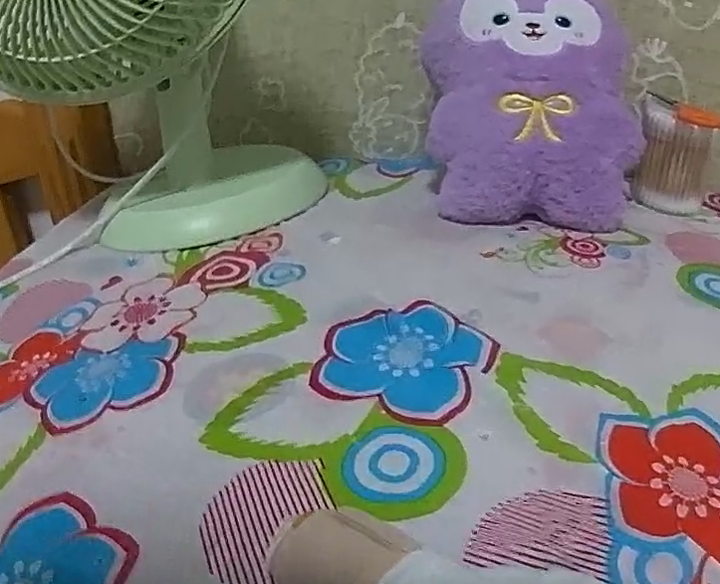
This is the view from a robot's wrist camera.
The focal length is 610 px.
1. What's the distance from my viewpoint to pixel (340, 125) in inches? Reply in plain English.
Around 20.7 inches.
2. Pixel (569, 490) and pixel (167, 395): which one is nearer to the camera? Reply in plain English.
Pixel (569, 490) is the nearer one.
3. Find the depth of pixel (142, 473). Report lengths in inches. Reply in plain English.
About 8.2 inches from the camera.
4. Does pixel (560, 477) appear closer to the camera than pixel (628, 401) in this picture?
Yep.
5. Distance between pixel (167, 395) and pixel (569, 490) please
Report lengths in inches. Reply in plain English.
About 6.5 inches apart.
6. Give me the range from the camera to pixel (346, 170). Report lengths in inches. Reply in plain English.
Its depth is about 19.6 inches.
